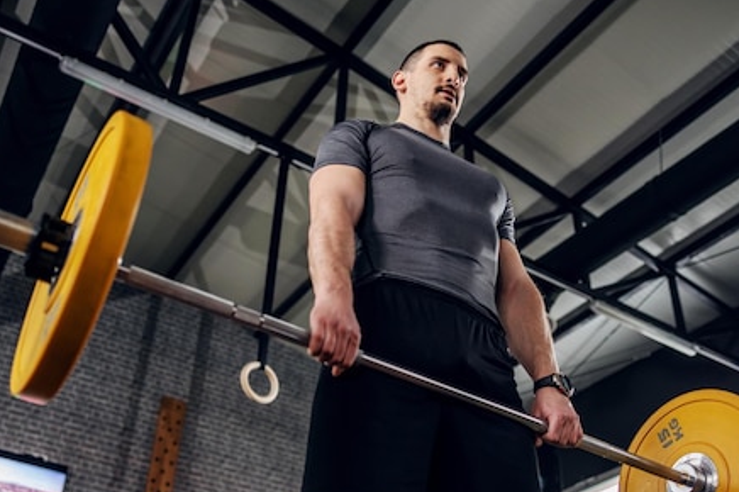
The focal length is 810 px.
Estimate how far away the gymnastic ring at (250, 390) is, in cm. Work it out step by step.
Edges: (259, 361), (259, 404)
Real size: about 23.8 cm
Apparent size = 404 - 361 = 43 px
Distance = focal length * real size / apparent size = 810 * 23.8 / 43 = 448.3 cm
